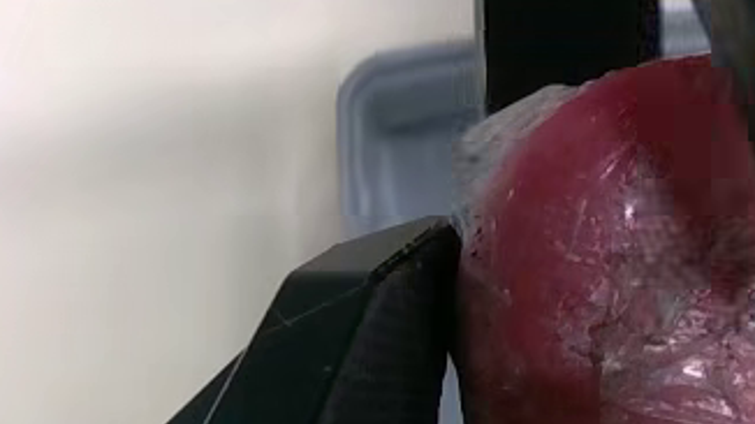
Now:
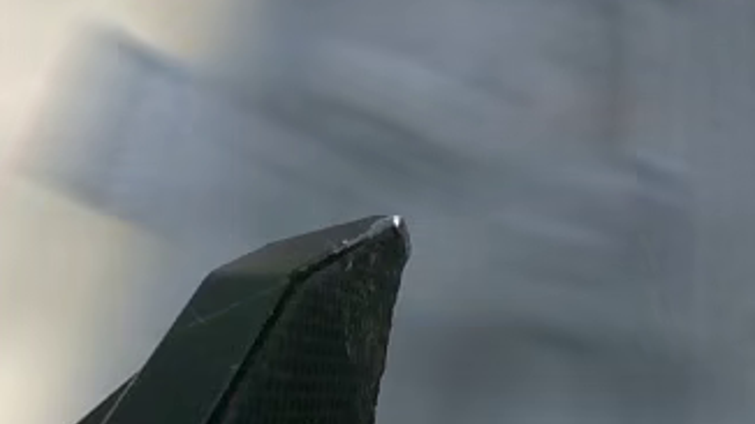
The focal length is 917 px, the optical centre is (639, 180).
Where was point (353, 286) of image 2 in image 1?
on the gripper
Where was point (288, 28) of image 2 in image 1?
hidden
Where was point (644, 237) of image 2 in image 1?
out of view
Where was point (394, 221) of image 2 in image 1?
on the gripper
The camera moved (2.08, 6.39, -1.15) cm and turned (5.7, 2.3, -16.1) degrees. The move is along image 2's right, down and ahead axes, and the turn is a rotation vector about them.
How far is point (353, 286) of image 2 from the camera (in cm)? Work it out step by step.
Match in image 1: it moves with the camera, so can't triangulate
Depth ~ 8.6 cm
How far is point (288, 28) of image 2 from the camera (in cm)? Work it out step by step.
Match in image 1: hidden, so can't triangulate
Depth ~ 23.1 cm
